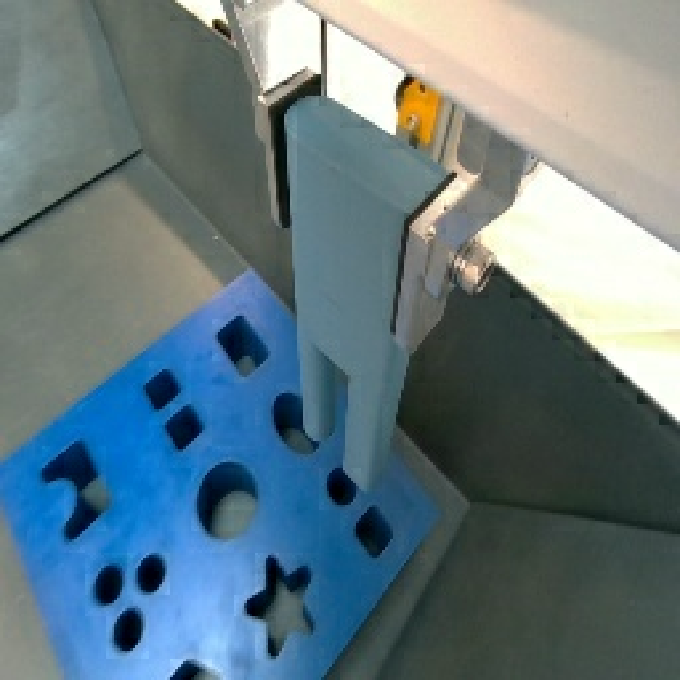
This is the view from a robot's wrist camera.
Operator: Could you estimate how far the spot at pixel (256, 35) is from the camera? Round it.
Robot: 0.12m.
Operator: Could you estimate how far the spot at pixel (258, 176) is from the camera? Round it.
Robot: 0.39m.
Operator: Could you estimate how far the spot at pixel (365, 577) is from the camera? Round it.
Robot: 0.28m.
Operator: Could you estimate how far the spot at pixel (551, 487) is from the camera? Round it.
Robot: 0.30m.
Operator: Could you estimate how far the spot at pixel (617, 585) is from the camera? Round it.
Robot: 0.24m.
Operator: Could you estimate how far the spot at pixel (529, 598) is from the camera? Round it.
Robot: 0.27m.
